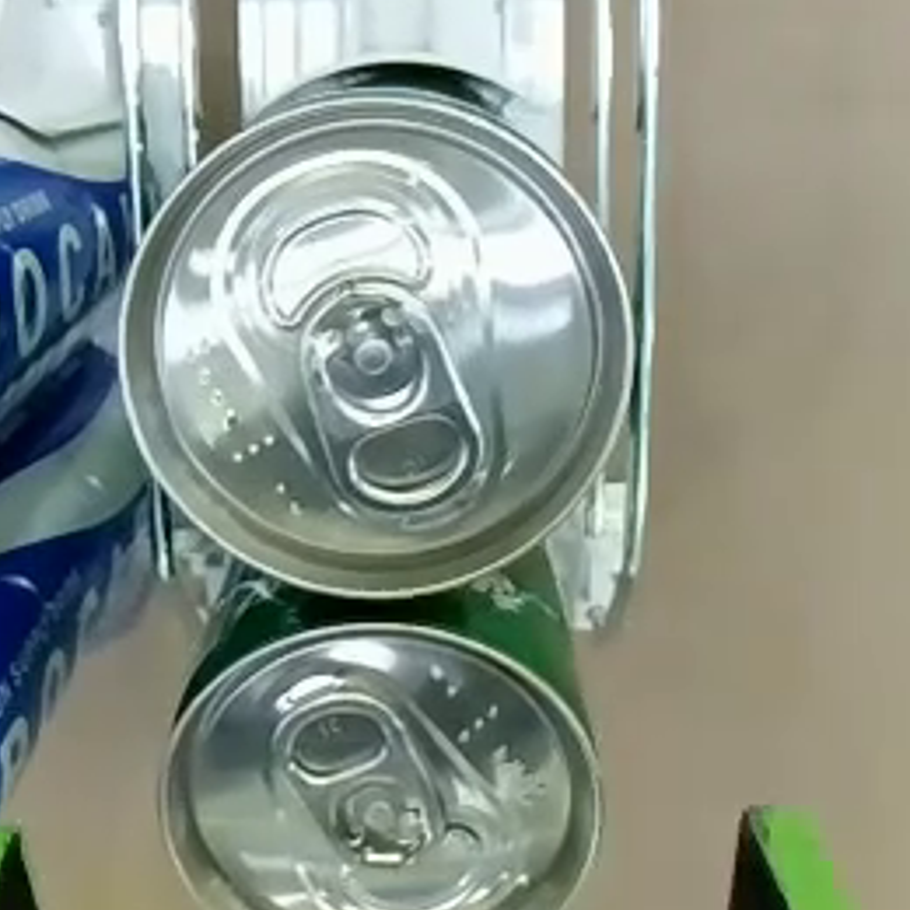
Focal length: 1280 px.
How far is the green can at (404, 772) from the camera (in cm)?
14.7
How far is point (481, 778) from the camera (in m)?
0.14
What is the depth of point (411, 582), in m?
0.15
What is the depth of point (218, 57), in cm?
24.7
